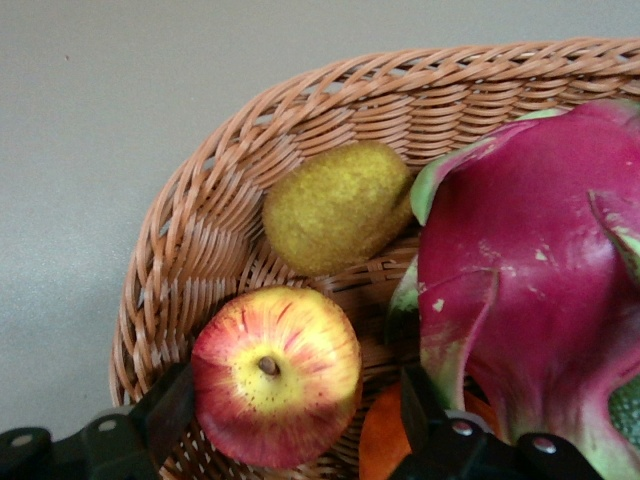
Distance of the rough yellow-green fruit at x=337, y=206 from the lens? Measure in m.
0.149 meters
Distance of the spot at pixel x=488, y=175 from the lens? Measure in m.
0.135 meters
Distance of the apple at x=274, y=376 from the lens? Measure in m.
0.146 meters
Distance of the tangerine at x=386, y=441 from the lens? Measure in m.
0.159 meters
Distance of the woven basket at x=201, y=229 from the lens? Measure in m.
0.156 meters
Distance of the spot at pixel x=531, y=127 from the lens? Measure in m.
0.140 meters
